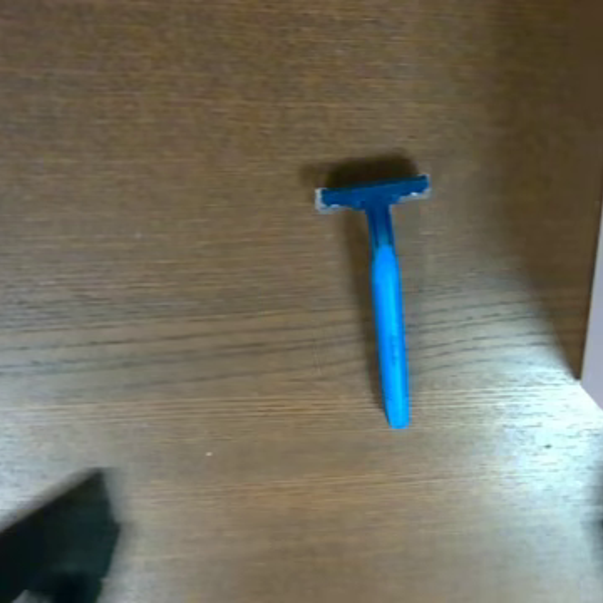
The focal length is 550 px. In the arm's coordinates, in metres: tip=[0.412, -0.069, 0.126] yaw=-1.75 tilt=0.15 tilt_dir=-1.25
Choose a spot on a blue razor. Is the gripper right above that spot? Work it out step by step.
Blue razor: pixel (371, 198)
Where the gripper would land: (321, 259)
Offset right in the picture ≈ 0.019 m
Offset up in the picture ≈ 0.027 m
Picture right, in the arm's axes = (cos(yaw), sin(yaw)) = (cos(-1.75), sin(-1.75)) = (-0.178, -0.984)
Picture up, in the arm's axes = (-sin(yaw), cos(yaw)) = (0.984, -0.178)
Move = offset right × picture right + offset up × picture up = 0.019 × (-0.178, -0.984) + 0.027 × (0.984, -0.178) = (0.023, -0.024) m
Goal = tip + move = (0.412, -0.069) + (0.023, -0.024) = (0.435, -0.093) m
Distance to move = √(0.023² + (-0.024)²) = 0.033 m
Lined up (within 0.02 m)? 0.033 ≥ 0.02, so no
